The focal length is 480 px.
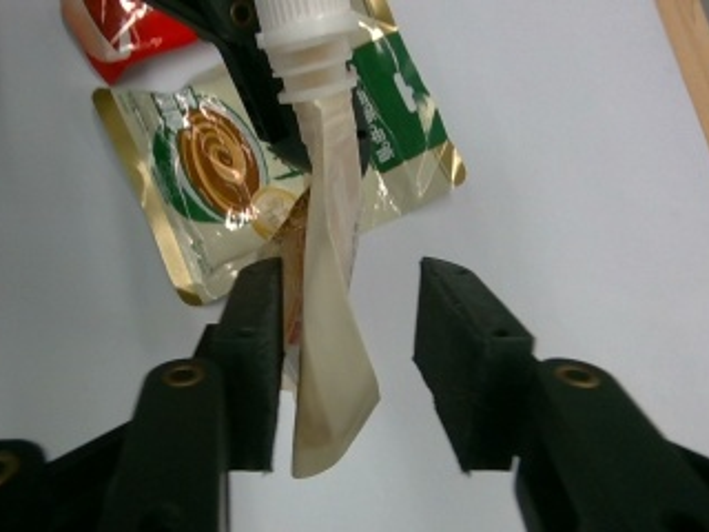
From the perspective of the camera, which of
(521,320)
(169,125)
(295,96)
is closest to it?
(295,96)

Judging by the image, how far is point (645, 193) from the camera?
35.9 centimetres

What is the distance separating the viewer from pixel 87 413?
21.3 cm

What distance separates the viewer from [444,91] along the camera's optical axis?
321 mm

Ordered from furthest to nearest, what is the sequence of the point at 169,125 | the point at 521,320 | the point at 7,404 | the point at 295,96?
the point at 521,320
the point at 169,125
the point at 7,404
the point at 295,96

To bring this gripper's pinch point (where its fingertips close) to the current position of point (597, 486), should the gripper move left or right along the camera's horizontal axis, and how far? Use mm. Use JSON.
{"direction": "right", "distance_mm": 28}

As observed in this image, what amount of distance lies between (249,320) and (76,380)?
183 mm

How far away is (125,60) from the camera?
0.243 metres

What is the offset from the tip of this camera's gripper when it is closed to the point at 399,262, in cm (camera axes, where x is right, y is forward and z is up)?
(2.7, 17.0, 0.8)

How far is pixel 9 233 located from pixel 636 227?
38.3 centimetres

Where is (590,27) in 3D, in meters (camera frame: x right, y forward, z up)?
(0.178, 0.380, 0.181)

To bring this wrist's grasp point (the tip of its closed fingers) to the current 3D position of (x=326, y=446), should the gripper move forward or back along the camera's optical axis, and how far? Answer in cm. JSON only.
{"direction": "back", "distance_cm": 2.1}

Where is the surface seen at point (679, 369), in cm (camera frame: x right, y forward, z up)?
(21.1, 33.3, -6.7)

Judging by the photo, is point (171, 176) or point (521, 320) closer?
point (171, 176)

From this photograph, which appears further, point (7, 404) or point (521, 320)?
point (521, 320)

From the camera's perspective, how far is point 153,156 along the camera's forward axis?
23.7 centimetres

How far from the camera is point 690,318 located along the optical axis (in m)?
0.346

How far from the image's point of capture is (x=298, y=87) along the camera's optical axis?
7.3cm

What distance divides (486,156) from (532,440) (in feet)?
0.889

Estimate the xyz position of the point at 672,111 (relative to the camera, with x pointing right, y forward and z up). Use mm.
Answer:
(240, 387, 117)

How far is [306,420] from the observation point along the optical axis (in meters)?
0.089

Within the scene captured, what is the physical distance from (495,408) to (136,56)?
25.4 cm

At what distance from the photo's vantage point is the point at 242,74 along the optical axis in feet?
0.360

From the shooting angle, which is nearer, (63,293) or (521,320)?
(63,293)

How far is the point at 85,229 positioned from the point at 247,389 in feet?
0.652

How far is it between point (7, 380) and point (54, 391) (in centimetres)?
2.1

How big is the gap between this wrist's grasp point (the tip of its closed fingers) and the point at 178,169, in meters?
0.162
